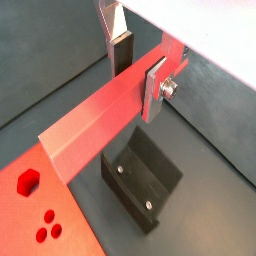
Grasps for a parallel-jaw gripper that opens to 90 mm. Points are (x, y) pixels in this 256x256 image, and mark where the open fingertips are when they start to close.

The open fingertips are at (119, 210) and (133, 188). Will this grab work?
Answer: Yes

